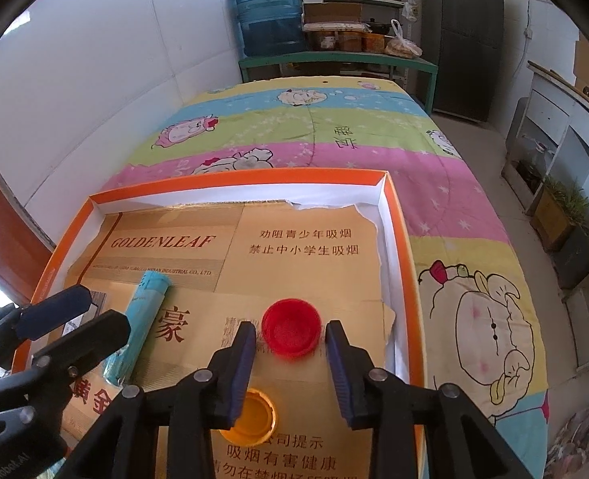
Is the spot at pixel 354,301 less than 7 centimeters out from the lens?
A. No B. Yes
A. No

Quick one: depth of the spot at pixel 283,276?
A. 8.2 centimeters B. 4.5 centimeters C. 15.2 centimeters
C. 15.2 centimeters

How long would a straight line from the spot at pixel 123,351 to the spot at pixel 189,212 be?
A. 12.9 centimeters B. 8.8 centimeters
A. 12.9 centimeters

